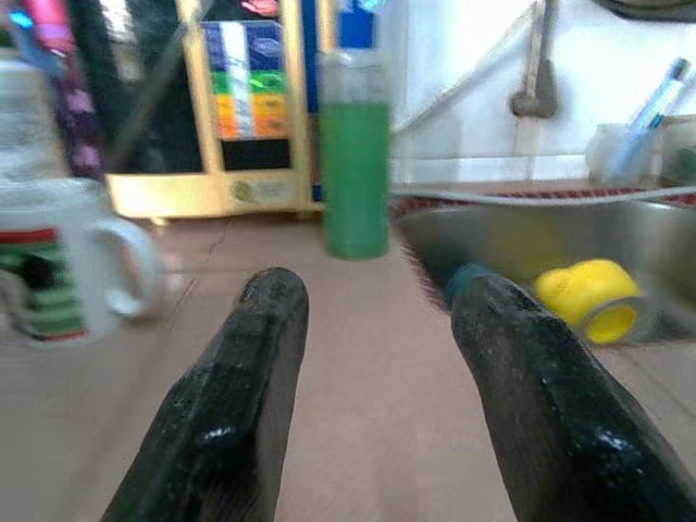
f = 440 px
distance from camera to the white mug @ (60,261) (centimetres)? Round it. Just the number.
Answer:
25
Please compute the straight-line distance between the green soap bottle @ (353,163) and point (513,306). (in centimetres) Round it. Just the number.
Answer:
28
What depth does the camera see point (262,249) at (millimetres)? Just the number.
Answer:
404
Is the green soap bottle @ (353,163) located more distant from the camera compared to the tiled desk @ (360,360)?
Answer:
Yes.
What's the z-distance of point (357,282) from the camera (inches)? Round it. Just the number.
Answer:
14
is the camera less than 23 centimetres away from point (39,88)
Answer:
No.
